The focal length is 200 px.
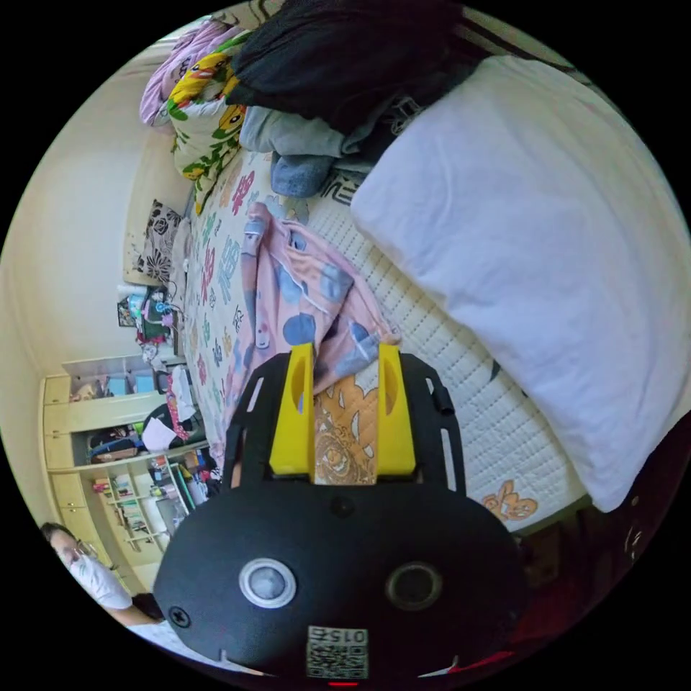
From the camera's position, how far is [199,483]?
5.571 feet

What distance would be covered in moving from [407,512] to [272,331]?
211 mm

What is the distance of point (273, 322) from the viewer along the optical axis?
0.698ft

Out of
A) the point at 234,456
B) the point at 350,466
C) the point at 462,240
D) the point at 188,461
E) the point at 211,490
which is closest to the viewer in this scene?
the point at 234,456

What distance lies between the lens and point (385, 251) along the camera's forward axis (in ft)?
0.414

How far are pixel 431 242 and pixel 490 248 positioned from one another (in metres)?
0.035

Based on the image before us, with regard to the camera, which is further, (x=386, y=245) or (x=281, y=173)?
(x=281, y=173)

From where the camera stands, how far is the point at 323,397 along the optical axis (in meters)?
0.208

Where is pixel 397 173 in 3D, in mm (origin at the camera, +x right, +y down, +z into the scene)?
(33, -117, 101)

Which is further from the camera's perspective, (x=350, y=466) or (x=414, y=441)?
(x=350, y=466)

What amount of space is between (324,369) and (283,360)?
0.086m

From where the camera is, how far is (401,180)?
0.332ft

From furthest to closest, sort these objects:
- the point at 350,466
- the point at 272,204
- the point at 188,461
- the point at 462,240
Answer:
1. the point at 188,461
2. the point at 272,204
3. the point at 350,466
4. the point at 462,240

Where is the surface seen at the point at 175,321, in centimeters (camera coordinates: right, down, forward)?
(-146.7, -26.6, 136.7)

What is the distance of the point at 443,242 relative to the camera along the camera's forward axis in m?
0.102

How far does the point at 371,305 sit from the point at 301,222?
6.06 inches

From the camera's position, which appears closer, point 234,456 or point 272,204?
point 234,456

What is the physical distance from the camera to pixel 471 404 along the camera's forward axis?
0.120 m

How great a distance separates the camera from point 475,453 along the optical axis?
4.67 inches

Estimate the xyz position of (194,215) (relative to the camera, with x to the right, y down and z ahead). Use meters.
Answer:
(-0.922, -0.825, 0.851)

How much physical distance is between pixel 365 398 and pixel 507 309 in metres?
0.128

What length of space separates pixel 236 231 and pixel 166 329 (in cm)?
191.8

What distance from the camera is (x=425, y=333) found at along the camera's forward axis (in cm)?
13.9
